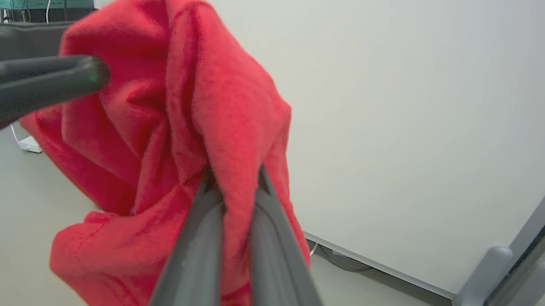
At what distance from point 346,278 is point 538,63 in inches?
23.83

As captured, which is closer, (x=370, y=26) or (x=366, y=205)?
(x=370, y=26)

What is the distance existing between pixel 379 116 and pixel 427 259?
353 mm

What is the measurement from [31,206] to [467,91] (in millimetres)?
1121

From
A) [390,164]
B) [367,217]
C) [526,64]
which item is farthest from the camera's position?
[367,217]

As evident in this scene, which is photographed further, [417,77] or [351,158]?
[351,158]

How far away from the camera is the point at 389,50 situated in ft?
1.703

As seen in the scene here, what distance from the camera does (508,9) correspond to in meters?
0.437

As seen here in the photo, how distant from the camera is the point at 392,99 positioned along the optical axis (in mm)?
552

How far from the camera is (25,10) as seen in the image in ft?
3.956

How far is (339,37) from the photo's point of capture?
538 mm

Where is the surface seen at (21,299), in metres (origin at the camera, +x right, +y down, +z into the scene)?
(-0.538, 0.320, 0.528)

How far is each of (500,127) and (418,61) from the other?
0.181 meters

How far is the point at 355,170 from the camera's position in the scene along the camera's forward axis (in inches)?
25.20

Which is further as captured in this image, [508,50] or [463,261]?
[463,261]

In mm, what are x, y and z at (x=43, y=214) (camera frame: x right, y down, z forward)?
(-669, 184, 729)

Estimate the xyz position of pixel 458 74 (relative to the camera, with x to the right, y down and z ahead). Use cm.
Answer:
(31.8, -13.6, 49.8)

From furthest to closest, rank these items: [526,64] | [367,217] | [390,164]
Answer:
1. [367,217]
2. [390,164]
3. [526,64]

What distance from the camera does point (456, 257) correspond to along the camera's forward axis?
25.20 inches

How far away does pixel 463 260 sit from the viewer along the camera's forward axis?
63.7 cm

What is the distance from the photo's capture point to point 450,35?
47.7 centimetres

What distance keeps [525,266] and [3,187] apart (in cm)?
139.2

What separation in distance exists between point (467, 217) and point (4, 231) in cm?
111.3
